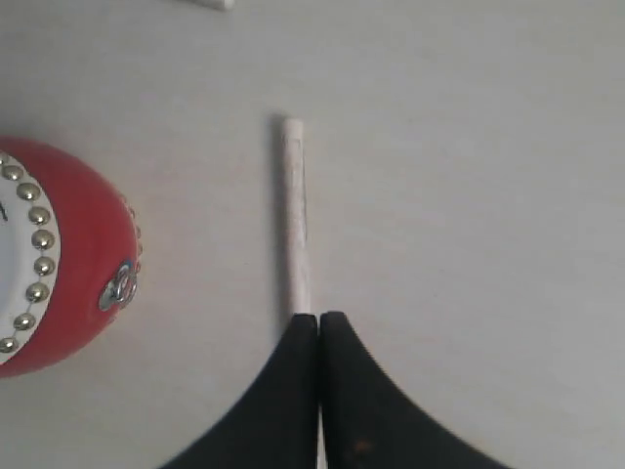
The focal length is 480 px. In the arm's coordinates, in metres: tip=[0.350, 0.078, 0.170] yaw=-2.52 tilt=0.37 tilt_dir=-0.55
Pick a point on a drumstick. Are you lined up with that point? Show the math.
Drumstick: at (298, 264)
Where the gripper would land: (351, 262)
Error right in the picture ~ -0.035 m
Error up in the picture ~ -0.002 m
Picture right, in the arm's axes = (cos(yaw), sin(yaw)) = (cos(-2.52), sin(-2.52)) = (-0.813, -0.582)
Picture up, in the arm's axes = (-sin(yaw), cos(yaw)) = (0.582, -0.813)
Move = error right * picture right + error up * picture up = -0.035 * (-0.813, -0.582) + (-0.002) * (0.582, -0.813) = (0.027, 0.022) m
New position = tip + move = (0.350, 0.078) + (0.027, 0.022) = (0.377, 0.100) m
Length of the move = sqrt(0.027**2 + 0.022**2) = 0.035 m
Lined up (within 0.02 m)? 0.035 >= 0.02, so no
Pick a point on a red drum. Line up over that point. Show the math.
Red drum: at (70, 248)
Where the gripper would land: (351, 262)
Error right in the picture ~ -0.135 m
Error up in the picture ~ 0.013 m
Picture right, in the arm's axes = (cos(yaw), sin(yaw)) = (cos(-2.52), sin(-2.52)) = (-0.813, -0.582)
Picture up, in the arm's axes = (-sin(yaw), cos(yaw)) = (0.582, -0.813)
Move = error right * picture right + error up * picture up = -0.135 * (-0.813, -0.582) + 0.013 * (0.582, -0.813) = (0.117, 0.068) m
New position = tip + move = (0.350, 0.078) + (0.117, 0.068) = (0.467, 0.146) m
Length of the move = sqrt(0.117**2 + 0.068**2) = 0.135 m
Already lined up (within 0.02 m)? 0.135 >= 0.02, so no
